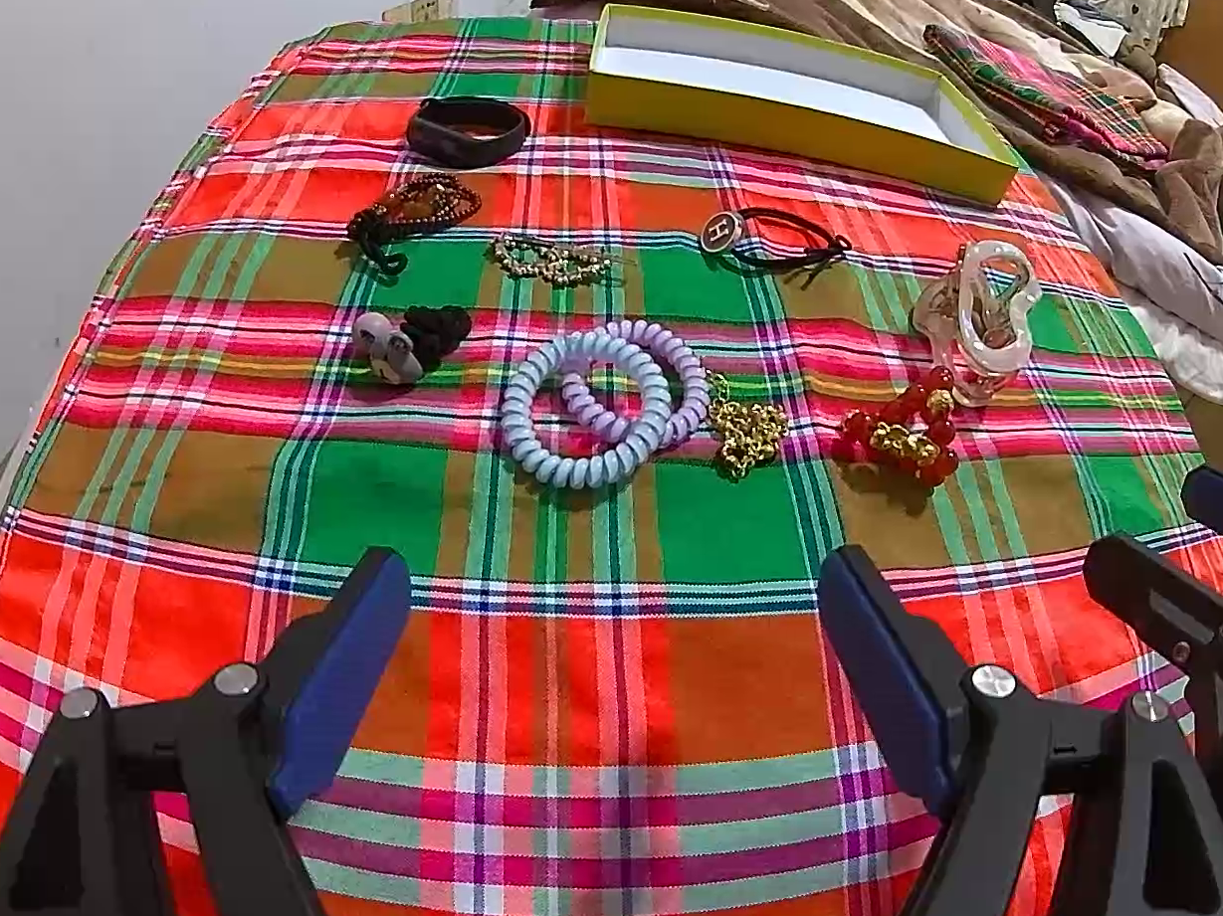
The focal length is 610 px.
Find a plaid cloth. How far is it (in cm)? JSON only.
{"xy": [611, 771], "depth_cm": 13.3}
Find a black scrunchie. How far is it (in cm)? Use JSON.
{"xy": [434, 330], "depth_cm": 20.3}
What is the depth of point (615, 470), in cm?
18.0
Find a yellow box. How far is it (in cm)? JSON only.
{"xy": [871, 88], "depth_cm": 41.7}
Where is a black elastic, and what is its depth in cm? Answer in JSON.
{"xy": [440, 128], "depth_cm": 28.3}
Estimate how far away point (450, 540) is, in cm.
17.0
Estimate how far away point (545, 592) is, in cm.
16.3
